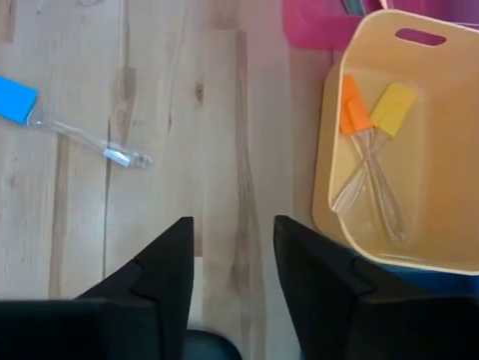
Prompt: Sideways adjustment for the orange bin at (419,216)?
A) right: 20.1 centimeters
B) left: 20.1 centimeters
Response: A

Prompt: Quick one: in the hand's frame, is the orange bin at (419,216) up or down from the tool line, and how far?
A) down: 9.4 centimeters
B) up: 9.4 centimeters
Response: A

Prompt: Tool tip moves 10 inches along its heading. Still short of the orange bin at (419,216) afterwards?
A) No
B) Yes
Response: A

